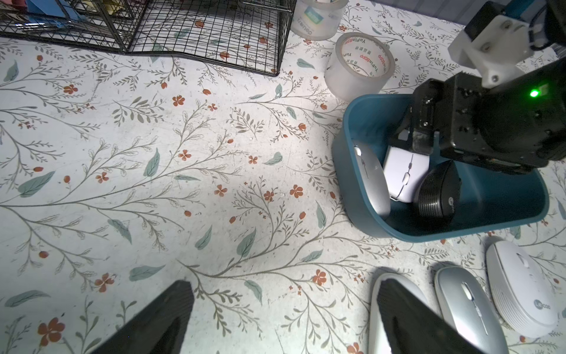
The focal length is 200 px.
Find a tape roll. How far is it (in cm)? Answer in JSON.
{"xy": [360, 49], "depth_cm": 32.7}
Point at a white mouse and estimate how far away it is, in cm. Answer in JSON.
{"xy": [513, 268], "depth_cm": 24.0}
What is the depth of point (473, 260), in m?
0.259
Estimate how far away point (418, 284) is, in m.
0.236
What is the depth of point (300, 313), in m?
0.205
